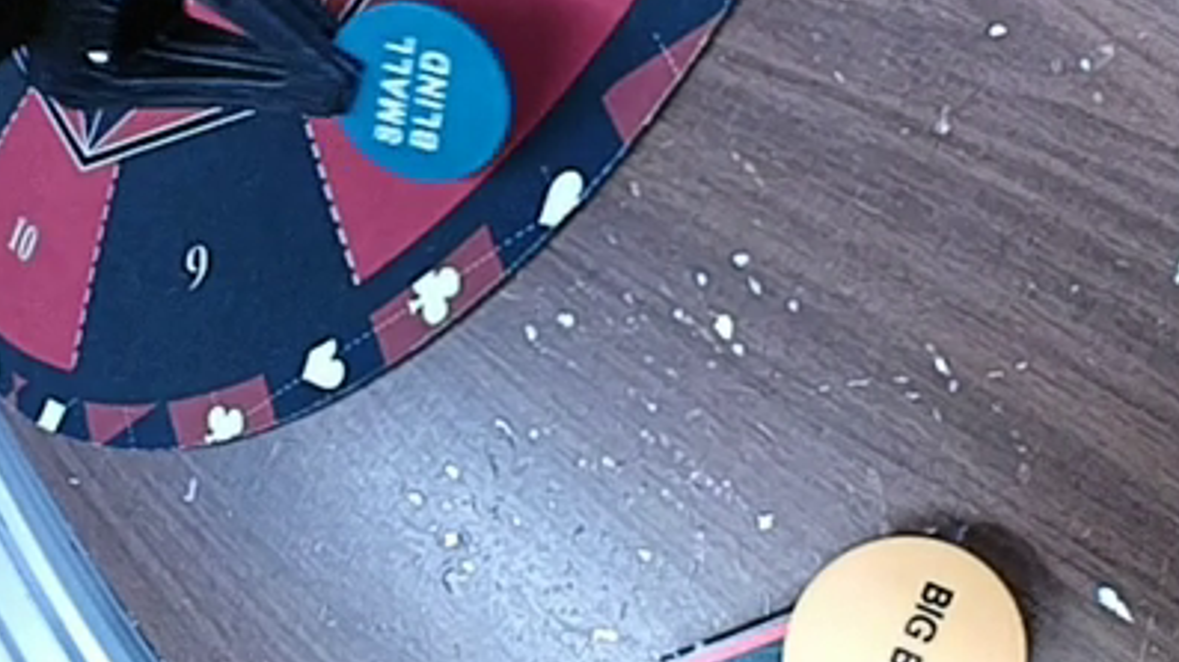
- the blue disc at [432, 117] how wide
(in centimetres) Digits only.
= 3.7
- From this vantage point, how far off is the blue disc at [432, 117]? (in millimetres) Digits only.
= 239
